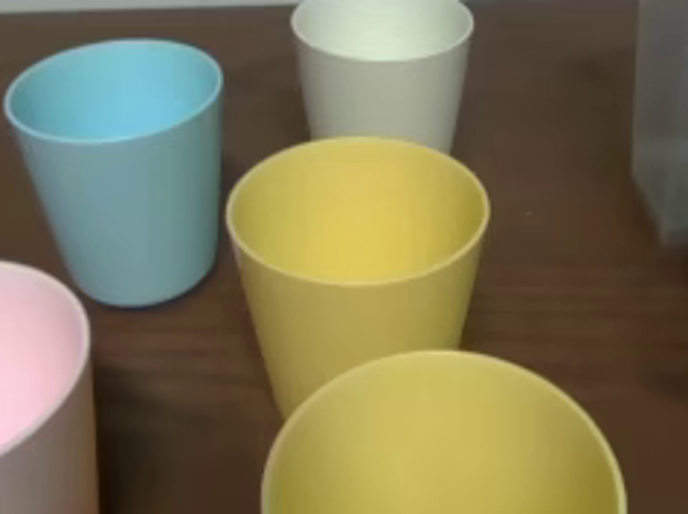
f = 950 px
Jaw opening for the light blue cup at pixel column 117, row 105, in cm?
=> 6.6 cm
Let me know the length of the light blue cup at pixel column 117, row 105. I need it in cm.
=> 9.9 cm
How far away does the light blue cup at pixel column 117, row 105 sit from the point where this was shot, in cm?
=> 36.5 cm
